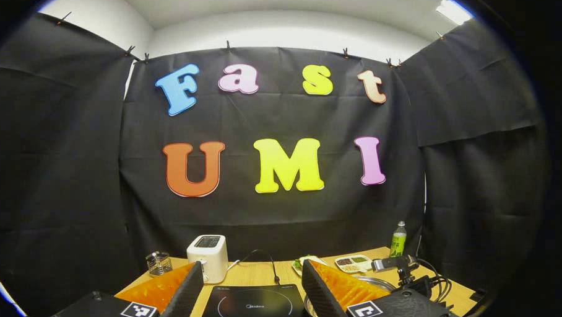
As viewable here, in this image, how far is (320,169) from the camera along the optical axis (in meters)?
0.981

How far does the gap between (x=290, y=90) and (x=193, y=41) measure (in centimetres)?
100.7

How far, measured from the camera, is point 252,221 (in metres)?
0.874

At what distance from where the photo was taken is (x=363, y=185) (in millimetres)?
963

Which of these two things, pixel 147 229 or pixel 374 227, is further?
pixel 374 227

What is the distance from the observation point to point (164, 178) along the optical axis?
0.827m

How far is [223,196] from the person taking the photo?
873 mm

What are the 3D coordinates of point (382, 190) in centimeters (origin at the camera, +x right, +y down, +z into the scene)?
(56.7, 18.0, 97.7)

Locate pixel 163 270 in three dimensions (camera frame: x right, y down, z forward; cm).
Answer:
(-39.4, 43.2, 48.6)

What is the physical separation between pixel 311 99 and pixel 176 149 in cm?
76.8

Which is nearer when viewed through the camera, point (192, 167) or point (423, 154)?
point (192, 167)

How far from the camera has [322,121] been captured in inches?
40.93

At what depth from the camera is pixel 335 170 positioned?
0.976 metres

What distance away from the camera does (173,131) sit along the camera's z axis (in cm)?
89.0

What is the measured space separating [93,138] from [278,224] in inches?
40.62

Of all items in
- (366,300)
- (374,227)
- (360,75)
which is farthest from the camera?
(360,75)

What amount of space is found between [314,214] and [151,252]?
2.841 feet

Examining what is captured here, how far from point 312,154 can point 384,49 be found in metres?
1.382

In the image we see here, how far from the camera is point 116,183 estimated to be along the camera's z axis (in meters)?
0.708

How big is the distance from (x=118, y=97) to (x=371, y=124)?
4.752ft

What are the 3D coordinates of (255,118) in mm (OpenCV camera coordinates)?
(-123, -230, 981)

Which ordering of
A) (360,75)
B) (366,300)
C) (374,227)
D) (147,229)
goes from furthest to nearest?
(360,75) → (374,227) → (147,229) → (366,300)

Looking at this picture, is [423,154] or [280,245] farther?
[423,154]
